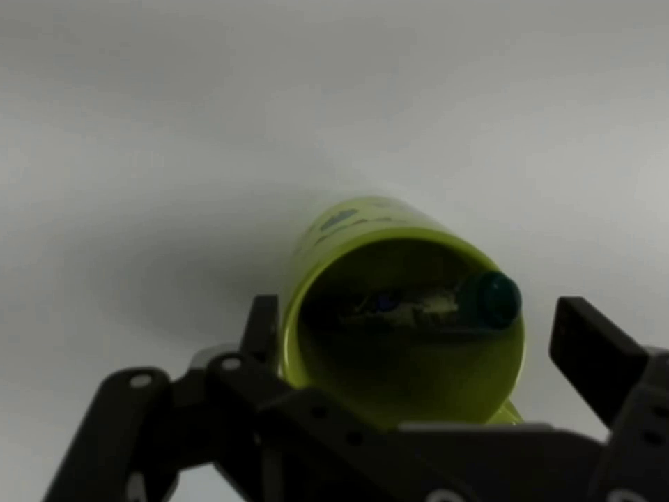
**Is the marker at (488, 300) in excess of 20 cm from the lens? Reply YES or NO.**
NO

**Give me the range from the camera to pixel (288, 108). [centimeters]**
24.2 cm

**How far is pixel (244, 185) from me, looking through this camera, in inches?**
9.8 in

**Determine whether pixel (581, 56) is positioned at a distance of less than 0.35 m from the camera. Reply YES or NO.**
YES

